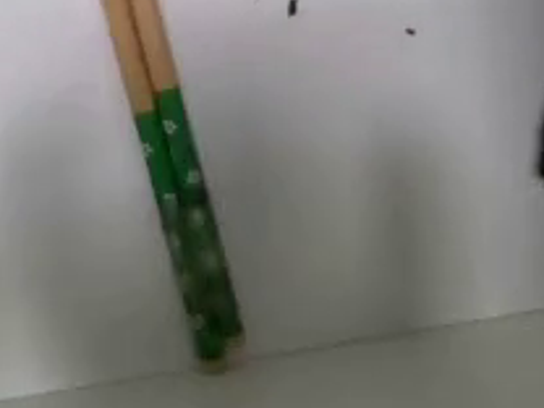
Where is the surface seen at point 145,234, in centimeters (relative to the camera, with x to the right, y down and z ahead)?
(-3.4, 0.8, 22.3)

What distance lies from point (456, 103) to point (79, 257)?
108 mm

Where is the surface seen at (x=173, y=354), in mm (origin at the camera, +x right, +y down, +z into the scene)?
(-27, 41, 232)

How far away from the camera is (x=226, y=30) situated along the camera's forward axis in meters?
0.215

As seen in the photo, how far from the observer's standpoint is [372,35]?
0.222 meters

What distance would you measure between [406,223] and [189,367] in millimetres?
70

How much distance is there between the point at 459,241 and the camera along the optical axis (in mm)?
237

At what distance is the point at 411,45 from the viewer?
0.225 metres

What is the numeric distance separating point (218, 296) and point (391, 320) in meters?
0.048

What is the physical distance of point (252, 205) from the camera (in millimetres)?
225

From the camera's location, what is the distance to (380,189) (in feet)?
0.755

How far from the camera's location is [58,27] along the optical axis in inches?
8.23

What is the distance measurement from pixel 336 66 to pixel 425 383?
8.3cm

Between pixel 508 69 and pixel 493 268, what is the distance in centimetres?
5.4

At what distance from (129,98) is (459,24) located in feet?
0.291

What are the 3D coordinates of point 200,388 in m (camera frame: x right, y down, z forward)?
(-0.020, 0.049, 0.227)

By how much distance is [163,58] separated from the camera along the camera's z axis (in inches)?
8.42

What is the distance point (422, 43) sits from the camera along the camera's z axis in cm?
22.5
